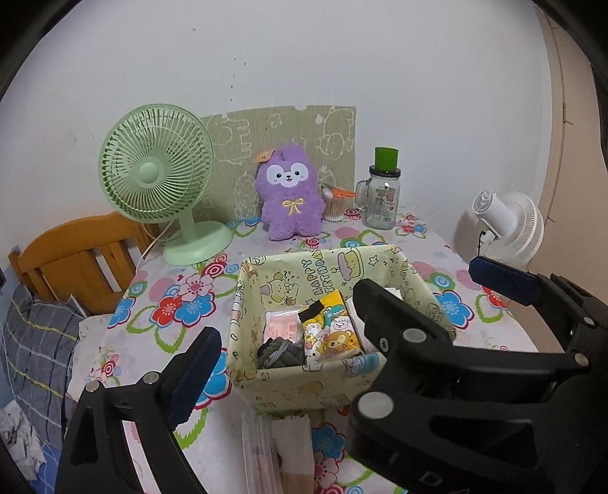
> With y pointing up, when moving the mouse from the grey sock at column 279, row 352 to the purple plush, is the vertical offset negative or positive?
Positive.
> Suppose a laser rangefinder on the camera measures both. Which reflection returns sooner, the grey sock at column 279, row 352 or the purple plush?
The grey sock.
> Suppose the lens is sharp at the distance of the purple plush. Is the grey sock at column 279, row 352 blurry from being in front of the focus or behind the focus?
In front of the focus.
> Ranked by vertical place in the image, with rank 1 nearest the top edge, which of the pink packet at column 283, row 325 or the purple plush has the lower-numbered rank?
The purple plush.
